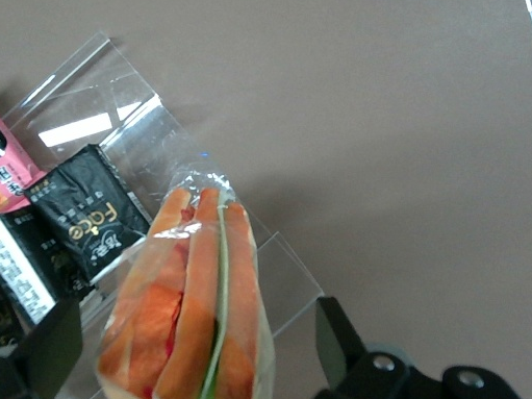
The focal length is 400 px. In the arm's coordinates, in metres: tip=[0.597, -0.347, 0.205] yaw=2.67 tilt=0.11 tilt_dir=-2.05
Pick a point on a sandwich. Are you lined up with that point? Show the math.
Sandwich: at (193, 278)
Going straight down, the gripper lands at: (202, 302)
Error right in the picture ≈ -0.003 m
Error up in the picture ≈ 0.011 m
Picture right, in the arm's axes = (cos(yaw), sin(yaw)) = (cos(2.67), sin(2.67)) = (-0.891, 0.454)
Picture up, in the arm's axes = (-sin(yaw), cos(yaw)) = (-0.454, -0.891)
Move = error right × picture right + error up × picture up = -0.003 × (-0.891, 0.454) + 0.011 × (-0.454, -0.891) = (-0.002, -0.011) m
Goal = tip + move = (0.597, -0.347) + (-0.002, -0.011) = (0.595, -0.358) m
Length of the move = √((-0.002)² + (-0.011)²) = 0.011 m
Lined up (within 0.02 m)? 0.011 < 0.02, so yes
